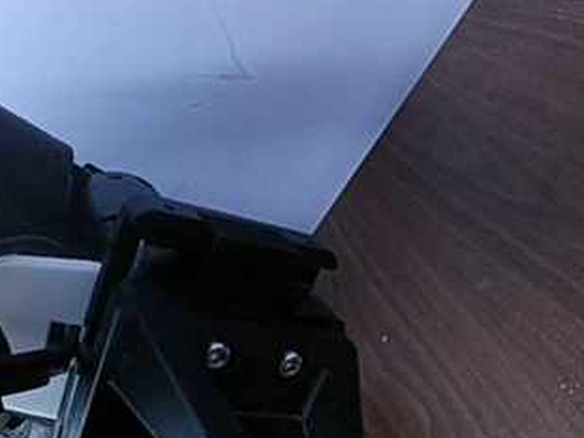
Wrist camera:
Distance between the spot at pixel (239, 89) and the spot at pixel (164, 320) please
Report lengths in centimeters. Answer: 57.1 cm
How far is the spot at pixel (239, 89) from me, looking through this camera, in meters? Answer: 0.688 m
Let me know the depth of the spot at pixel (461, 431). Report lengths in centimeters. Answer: 42.9 cm
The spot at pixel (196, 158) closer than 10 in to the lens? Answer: no
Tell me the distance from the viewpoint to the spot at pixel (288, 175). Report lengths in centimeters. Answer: 74.8 cm
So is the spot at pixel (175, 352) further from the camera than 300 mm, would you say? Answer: no
